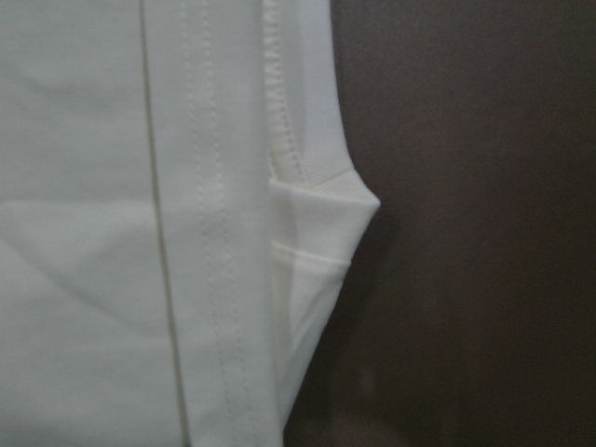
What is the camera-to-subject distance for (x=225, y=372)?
0.443 feet

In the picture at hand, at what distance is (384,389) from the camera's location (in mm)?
150

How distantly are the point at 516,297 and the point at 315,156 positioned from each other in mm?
90

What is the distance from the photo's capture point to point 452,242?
153mm

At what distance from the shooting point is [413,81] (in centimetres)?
14.9

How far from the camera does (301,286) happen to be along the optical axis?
142 millimetres

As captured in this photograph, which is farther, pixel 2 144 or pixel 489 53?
pixel 489 53

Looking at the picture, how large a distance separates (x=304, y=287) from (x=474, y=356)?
0.068m

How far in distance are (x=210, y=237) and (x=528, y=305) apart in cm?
11.7

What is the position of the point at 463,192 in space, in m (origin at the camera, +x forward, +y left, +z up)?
(0.153, -0.058, 0.011)

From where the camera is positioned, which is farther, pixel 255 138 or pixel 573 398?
pixel 573 398

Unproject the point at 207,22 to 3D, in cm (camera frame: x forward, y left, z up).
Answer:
(13.3, 2.8, 6.1)

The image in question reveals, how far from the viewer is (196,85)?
0.436 ft

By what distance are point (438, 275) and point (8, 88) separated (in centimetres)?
15.0

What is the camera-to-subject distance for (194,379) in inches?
5.33

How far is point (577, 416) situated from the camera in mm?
162

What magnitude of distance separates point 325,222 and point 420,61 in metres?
0.065

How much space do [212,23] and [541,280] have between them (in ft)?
0.475

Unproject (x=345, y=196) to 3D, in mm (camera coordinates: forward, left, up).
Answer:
(144, -16, 9)

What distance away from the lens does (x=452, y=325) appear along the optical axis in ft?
0.504

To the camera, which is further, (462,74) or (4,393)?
(462,74)
